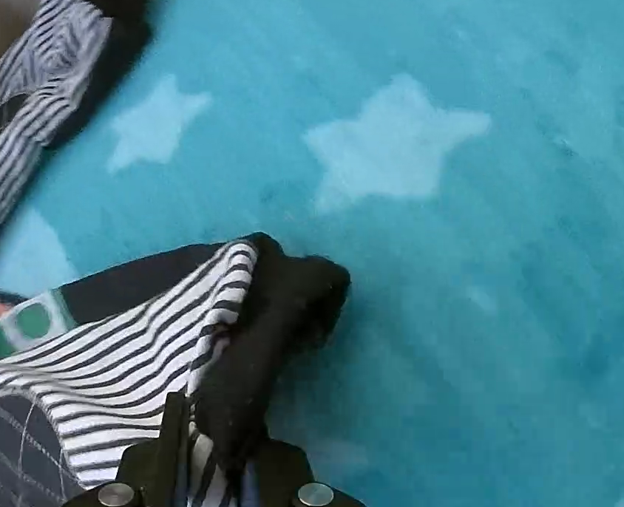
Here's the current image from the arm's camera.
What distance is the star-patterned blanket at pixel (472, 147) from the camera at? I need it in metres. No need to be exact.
0.16
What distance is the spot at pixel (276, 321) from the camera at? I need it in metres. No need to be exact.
0.12
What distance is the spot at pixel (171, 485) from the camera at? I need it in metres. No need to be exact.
0.07
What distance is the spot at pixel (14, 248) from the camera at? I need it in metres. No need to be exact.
0.24
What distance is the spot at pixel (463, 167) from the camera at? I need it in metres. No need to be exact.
0.16
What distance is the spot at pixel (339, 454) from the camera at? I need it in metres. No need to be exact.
0.15
